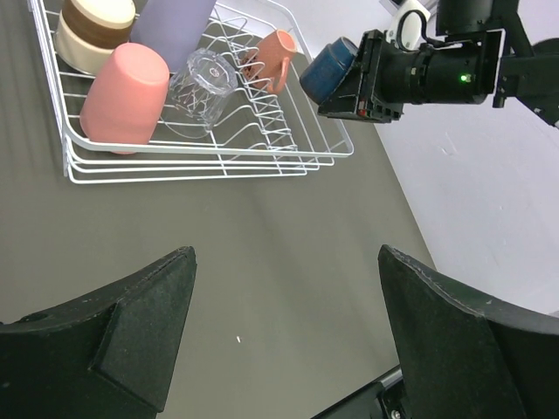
Q1. To widen the gap between the blue mug and the plain pink tumbler by nudging only the plain pink tumbler, which side of the plain pink tumbler do you touch, right or left, in the camera's view?
A1. right

Q2. If I want to set a napkin beside the blue mug on the side facing the plain pink tumbler, which side of the blue mug is that in the image, left or right?
A2. left

